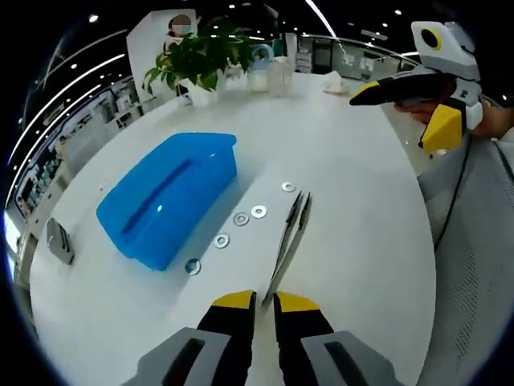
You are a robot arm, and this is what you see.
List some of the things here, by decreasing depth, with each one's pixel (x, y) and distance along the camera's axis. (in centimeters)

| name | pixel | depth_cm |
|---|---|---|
| clear glass jar | [279, 71] | 37.9 |
| metal washer | [287, 186] | 19.8 |
| blue plastic box | [151, 213] | 18.5 |
| metal washer | [258, 211] | 17.8 |
| metal washer | [241, 219] | 17.3 |
| metal washer | [222, 240] | 15.9 |
| metal tweezers | [284, 255] | 14.5 |
| metal washer | [193, 267] | 14.2 |

